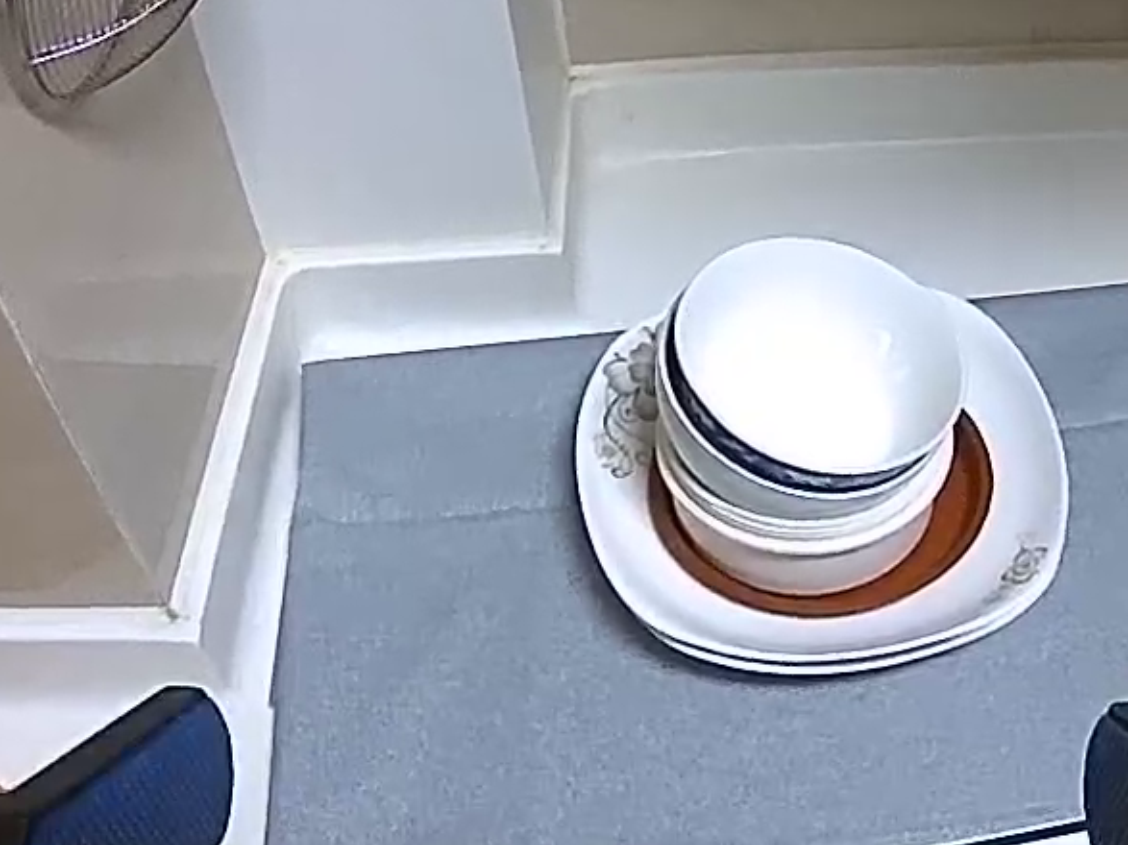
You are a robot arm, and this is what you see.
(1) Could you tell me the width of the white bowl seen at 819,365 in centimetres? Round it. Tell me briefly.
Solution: Roughly 12 cm.
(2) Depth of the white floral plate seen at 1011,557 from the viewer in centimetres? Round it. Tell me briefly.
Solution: 60 cm, roughly.
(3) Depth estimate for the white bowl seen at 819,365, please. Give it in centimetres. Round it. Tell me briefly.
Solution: Roughly 57 cm from the viewpoint.
